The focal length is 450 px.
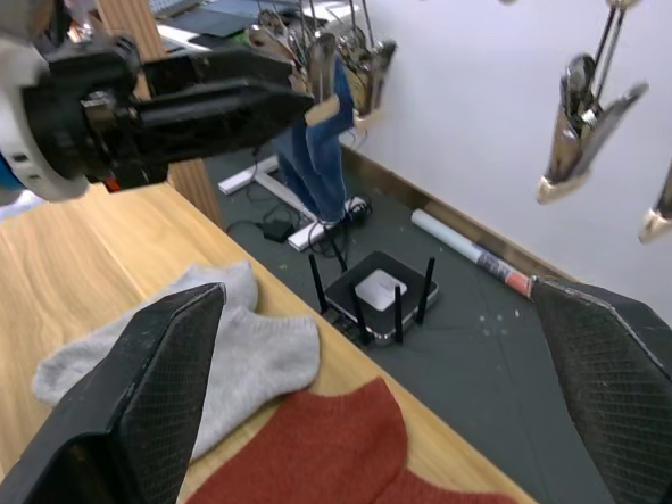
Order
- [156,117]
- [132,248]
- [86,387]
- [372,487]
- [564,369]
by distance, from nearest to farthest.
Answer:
[86,387] < [564,369] < [156,117] < [372,487] < [132,248]

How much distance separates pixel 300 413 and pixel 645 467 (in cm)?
26.9

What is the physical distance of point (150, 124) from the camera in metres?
0.188

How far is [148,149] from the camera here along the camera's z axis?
0.637 ft

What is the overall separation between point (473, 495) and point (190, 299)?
25.0 centimetres

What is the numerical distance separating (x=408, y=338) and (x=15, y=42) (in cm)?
103.2

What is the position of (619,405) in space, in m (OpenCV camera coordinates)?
(0.047, 0.025, 0.072)

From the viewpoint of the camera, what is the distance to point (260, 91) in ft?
0.618

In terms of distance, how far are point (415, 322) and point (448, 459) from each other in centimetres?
86.5

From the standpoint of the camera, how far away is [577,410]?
85 mm

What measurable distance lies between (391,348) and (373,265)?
237 mm

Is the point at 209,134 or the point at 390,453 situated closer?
the point at 209,134

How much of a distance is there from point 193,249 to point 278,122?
0.304 metres

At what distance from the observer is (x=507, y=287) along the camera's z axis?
1216mm

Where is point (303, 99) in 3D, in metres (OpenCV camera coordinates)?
(-0.015, -0.069, 0.201)

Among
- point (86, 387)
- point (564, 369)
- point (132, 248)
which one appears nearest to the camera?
point (86, 387)

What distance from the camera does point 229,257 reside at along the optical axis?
453mm

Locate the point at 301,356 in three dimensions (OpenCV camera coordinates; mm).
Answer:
(-26, 81, 344)

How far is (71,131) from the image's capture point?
182mm

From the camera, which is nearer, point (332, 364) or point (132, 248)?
point (332, 364)

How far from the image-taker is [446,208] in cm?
134.1

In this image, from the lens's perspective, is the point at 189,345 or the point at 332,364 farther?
the point at 332,364

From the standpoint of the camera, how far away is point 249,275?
15.82 inches
